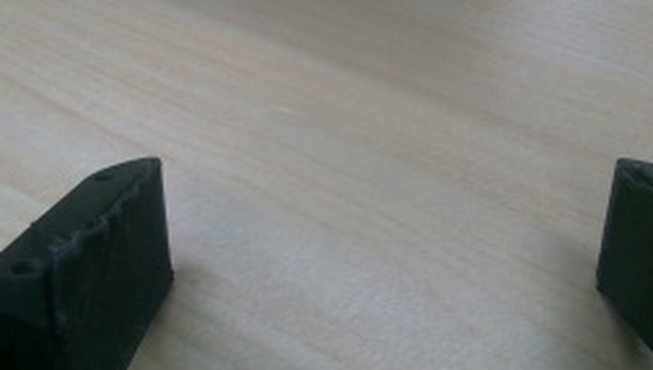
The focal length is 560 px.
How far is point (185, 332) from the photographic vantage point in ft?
0.322

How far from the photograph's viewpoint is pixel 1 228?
109 millimetres

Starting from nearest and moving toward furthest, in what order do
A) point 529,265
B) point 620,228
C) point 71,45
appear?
point 620,228
point 529,265
point 71,45

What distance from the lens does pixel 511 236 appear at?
4.24 inches

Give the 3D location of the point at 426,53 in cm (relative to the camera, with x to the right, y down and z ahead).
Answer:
(2.4, -3.2, 13.4)

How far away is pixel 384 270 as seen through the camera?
0.342 feet

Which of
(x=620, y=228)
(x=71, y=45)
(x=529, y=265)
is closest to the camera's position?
(x=620, y=228)

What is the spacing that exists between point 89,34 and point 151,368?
85 mm

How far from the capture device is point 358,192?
113 millimetres

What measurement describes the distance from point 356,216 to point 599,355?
0.049 m

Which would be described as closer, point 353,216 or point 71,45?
point 353,216

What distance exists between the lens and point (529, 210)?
111 mm

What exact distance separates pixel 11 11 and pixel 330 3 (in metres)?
0.082

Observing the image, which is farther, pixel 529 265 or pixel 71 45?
pixel 71 45

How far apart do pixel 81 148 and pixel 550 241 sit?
97 millimetres

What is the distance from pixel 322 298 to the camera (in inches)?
3.99

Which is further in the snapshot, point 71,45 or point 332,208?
point 71,45

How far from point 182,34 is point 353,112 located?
4.8cm

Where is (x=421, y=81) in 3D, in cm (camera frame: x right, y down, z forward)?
(2.2, -2.4, 12.9)

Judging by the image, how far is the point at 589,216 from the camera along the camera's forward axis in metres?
0.110

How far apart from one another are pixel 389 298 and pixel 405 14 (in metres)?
0.076

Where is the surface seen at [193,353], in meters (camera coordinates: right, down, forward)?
(-0.022, 0.028, 0.096)

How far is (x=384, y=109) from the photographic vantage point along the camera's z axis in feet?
0.409
